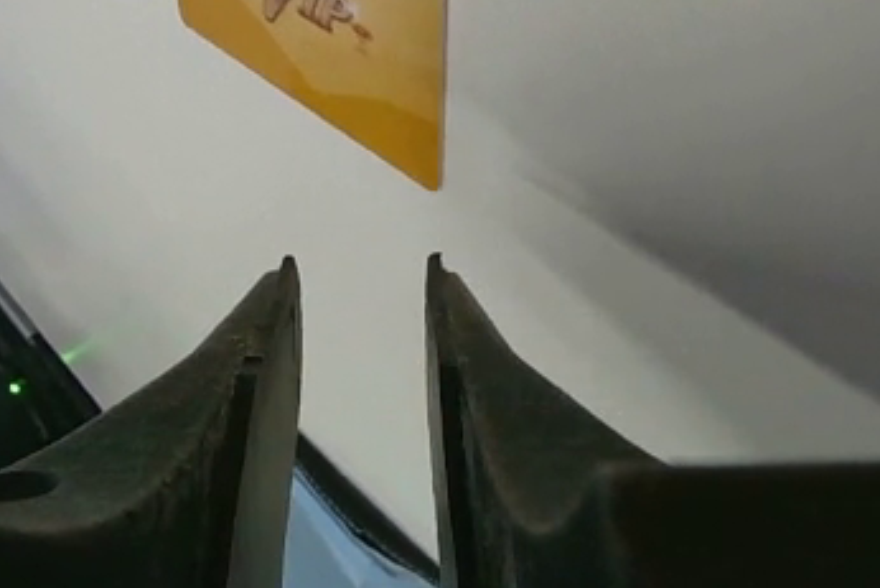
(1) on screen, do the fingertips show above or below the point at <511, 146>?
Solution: below
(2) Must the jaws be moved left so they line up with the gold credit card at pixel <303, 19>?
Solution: yes
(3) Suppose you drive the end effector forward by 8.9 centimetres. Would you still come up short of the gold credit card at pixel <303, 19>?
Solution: no
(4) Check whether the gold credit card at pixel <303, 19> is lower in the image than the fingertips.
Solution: no
